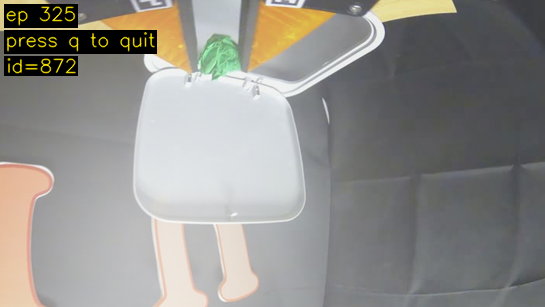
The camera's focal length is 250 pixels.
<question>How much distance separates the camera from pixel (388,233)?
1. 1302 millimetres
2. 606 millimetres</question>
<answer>2</answer>
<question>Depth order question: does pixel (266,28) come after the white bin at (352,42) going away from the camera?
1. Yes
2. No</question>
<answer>2</answer>
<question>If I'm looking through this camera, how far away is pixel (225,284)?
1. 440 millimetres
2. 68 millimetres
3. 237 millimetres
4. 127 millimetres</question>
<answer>1</answer>
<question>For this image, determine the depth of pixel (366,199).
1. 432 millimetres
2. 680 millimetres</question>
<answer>2</answer>
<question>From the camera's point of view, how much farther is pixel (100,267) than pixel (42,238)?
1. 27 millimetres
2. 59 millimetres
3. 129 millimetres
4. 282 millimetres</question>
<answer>2</answer>
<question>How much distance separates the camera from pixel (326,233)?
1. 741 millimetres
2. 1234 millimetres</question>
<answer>1</answer>
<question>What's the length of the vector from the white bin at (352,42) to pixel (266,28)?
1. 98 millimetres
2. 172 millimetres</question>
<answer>2</answer>
